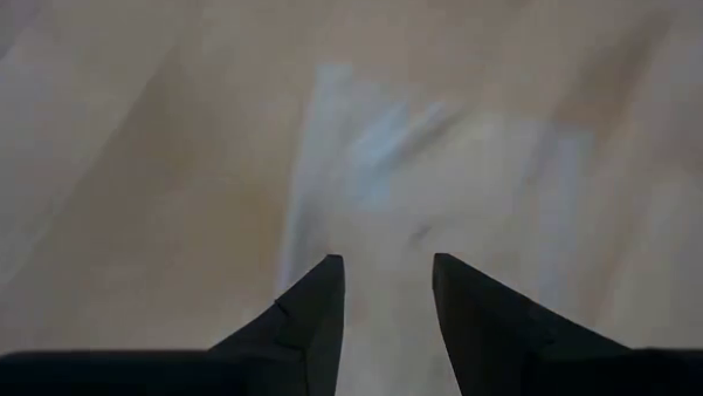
depth to the spot at pixel 424,40 - 18.6 centimeters.
the spot at pixel 156,70 depth (from camera) - 15.0 centimeters.
camera range to the spot at pixel 440,90 - 18.9 centimeters.
farther target (the spot at pixel 204,104, the spot at pixel 508,240) - The spot at pixel 508,240.
estimated depth of the spot at pixel 477,364 - 7.6 centimeters.
estimated depth of the spot at pixel 269,12 - 16.4 centimeters.
3D distance between the spot at pixel 440,90 and the spot at pixel 424,40 - 2.6 centimeters.
